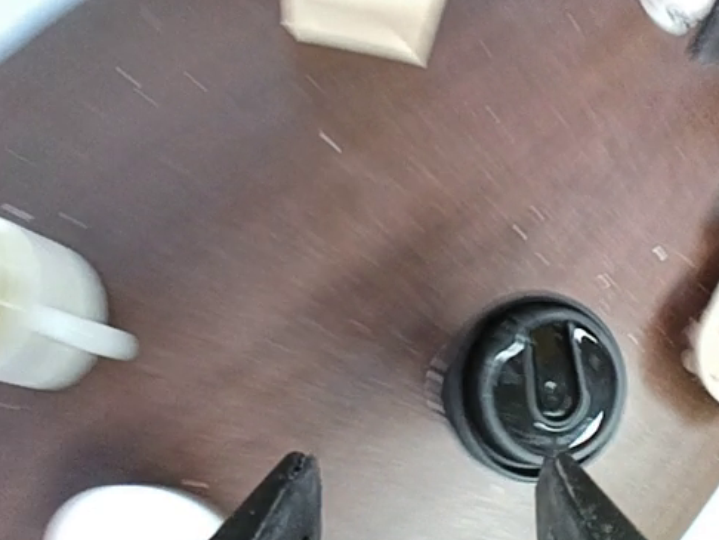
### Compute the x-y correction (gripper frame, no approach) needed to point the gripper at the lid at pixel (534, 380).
It's 4.5 cm right and 5.8 cm down in the gripper's frame.

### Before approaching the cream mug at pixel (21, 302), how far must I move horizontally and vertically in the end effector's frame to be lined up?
Shift 21.2 cm left and 3.4 cm down.

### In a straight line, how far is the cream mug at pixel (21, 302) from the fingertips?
Looks like 23.6 cm.

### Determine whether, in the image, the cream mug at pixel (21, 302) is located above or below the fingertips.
In the image, the cream mug at pixel (21, 302) is above the fingertips.

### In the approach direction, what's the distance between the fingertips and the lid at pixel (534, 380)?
Roughly 9.3 cm.

